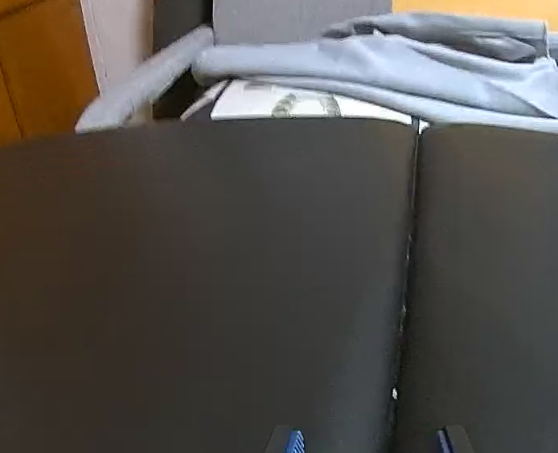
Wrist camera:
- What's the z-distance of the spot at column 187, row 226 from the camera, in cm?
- 31.9 centimeters or so.
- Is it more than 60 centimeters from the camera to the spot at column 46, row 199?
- No
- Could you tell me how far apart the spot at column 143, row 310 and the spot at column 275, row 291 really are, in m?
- The distance is about 0.074 meters.
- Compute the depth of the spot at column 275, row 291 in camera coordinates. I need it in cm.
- Depth: 26.3 centimeters.
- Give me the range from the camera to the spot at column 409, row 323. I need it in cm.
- 24.1 centimeters, roughly.
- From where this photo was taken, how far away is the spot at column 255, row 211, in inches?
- I'd say 12.7 inches.
